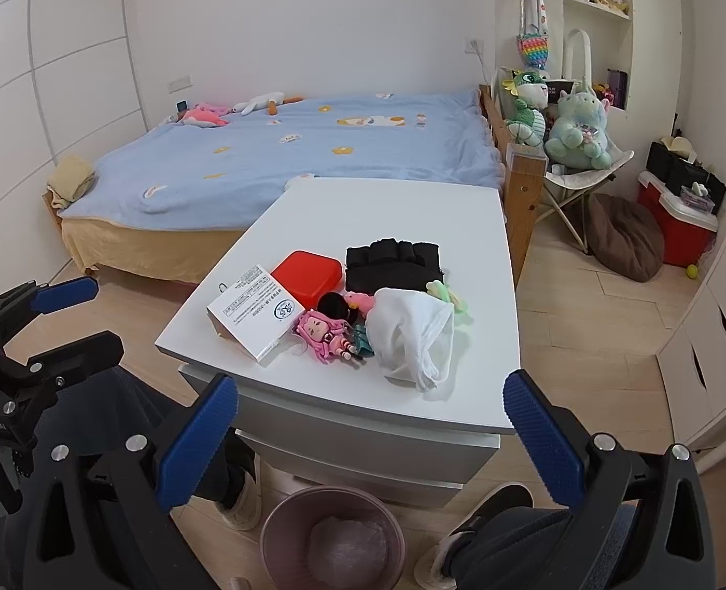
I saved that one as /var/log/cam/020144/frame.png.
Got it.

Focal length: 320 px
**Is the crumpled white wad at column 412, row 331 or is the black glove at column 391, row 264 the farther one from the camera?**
the black glove

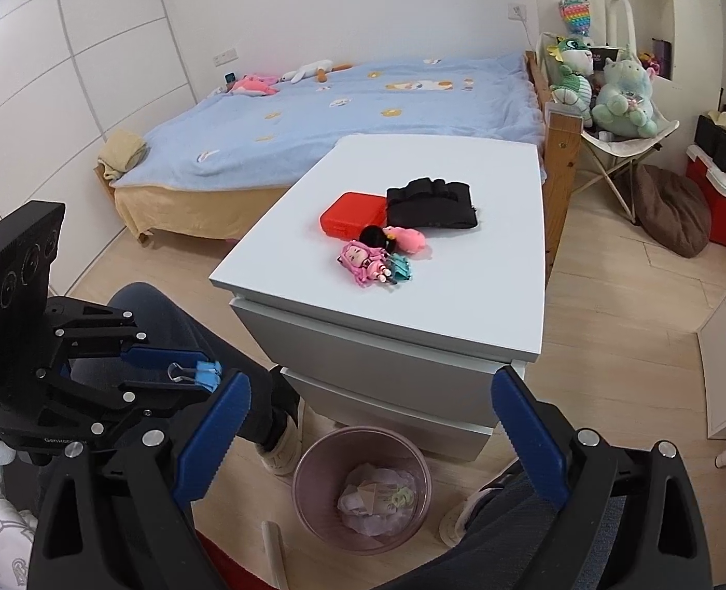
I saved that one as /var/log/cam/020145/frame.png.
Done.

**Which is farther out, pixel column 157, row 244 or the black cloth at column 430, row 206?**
pixel column 157, row 244

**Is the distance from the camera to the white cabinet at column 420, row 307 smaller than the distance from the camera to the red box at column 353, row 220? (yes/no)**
yes

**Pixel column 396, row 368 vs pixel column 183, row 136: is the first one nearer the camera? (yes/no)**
yes

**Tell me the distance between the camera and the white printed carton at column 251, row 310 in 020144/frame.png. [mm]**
262 mm

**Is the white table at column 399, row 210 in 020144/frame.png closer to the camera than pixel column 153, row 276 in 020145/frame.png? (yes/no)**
yes

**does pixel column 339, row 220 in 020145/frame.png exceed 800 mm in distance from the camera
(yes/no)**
no

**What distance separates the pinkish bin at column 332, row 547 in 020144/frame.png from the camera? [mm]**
470 mm

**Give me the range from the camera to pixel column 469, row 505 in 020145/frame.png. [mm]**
458 mm

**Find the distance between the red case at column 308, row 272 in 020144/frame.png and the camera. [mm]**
313 mm

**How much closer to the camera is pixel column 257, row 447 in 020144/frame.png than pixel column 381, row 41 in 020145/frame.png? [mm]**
828 mm

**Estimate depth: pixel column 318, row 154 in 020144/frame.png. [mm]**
864 mm

